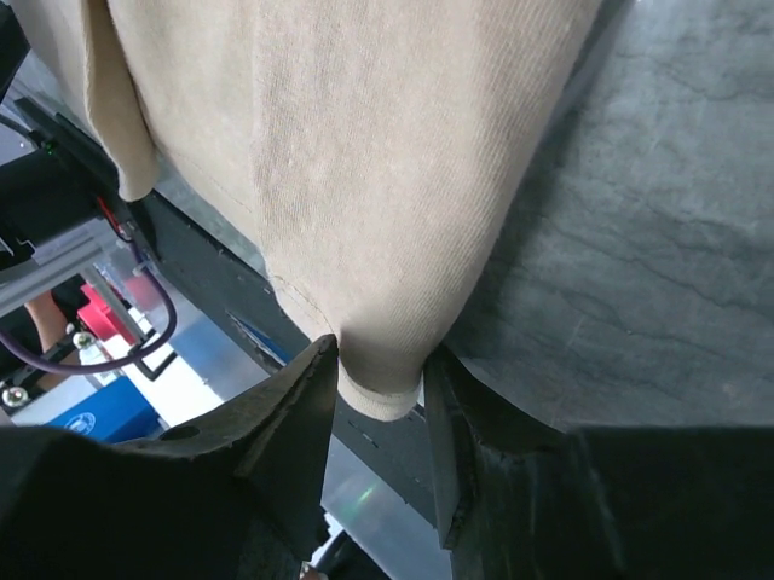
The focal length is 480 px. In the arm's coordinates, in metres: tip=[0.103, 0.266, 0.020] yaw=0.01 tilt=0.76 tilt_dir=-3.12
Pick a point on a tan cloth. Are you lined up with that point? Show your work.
Tan cloth: pixel (360, 133)
Spot straight below the gripper: (379, 346)
Gap right in the image ~ -0.010 m
Gap up in the image ~ 0.068 m
Image right, in the arm's axes = (cos(yaw), sin(yaw)) = (cos(0.01), sin(0.01)) = (1.000, 0.010)
Image up, in the arm's axes = (-sin(yaw), cos(yaw)) = (-0.010, 1.000)
Move = gap right * image right + gap up * image up = -0.010 * (1.000, 0.010) + 0.068 * (-0.010, 1.000) = (-0.011, 0.068) m
Goal = tip + move = (0.103, 0.266) + (-0.011, 0.068) = (0.092, 0.334) m
Length of the move = sqrt((-0.011)**2 + 0.068**2) = 0.069 m
Lined up (within 0.02 m)? 0.069 >= 0.02, so no
